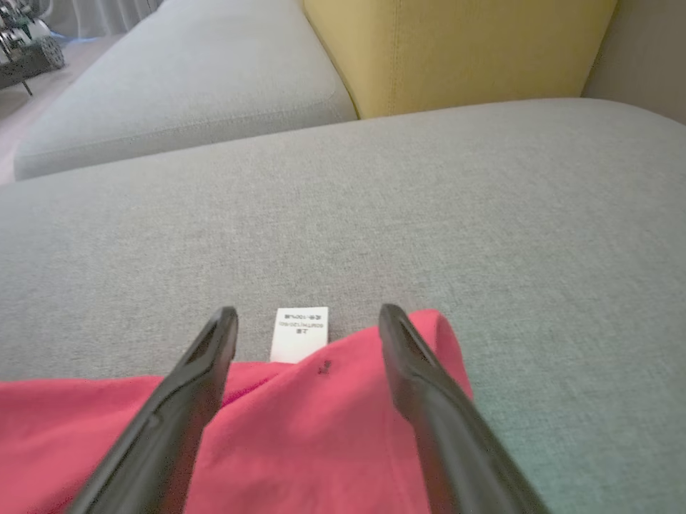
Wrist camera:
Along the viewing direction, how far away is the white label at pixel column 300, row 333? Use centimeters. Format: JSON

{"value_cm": 17.1}

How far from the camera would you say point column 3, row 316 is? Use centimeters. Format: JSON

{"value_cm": 18.6}

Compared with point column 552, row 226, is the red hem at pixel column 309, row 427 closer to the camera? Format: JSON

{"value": true}

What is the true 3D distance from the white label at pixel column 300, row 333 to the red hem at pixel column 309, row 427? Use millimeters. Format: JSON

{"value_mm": 45}

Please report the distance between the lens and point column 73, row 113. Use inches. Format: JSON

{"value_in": 19.4}

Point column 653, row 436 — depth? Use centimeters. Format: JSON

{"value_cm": 14.8}

